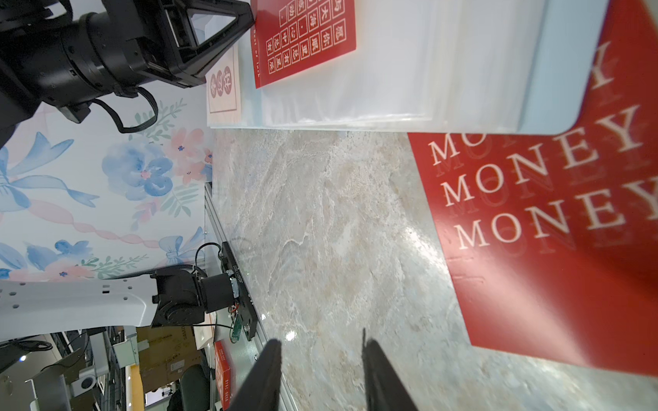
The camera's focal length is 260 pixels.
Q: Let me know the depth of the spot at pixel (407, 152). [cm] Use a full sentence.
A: In camera coordinates, the spot at pixel (407, 152) has a depth of 16.1 centimetres.
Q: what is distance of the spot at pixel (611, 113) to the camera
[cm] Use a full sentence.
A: The z-distance from the camera to the spot at pixel (611, 113) is 9.0 centimetres.
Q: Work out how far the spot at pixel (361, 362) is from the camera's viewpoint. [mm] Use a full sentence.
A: From the lens, the spot at pixel (361, 362) is about 221 millimetres away.
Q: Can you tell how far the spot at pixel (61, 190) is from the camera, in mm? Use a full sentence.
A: In this image, the depth of the spot at pixel (61, 190) is roughly 539 millimetres.
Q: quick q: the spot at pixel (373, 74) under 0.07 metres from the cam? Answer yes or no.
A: No.
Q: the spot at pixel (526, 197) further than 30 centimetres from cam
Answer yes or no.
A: No.
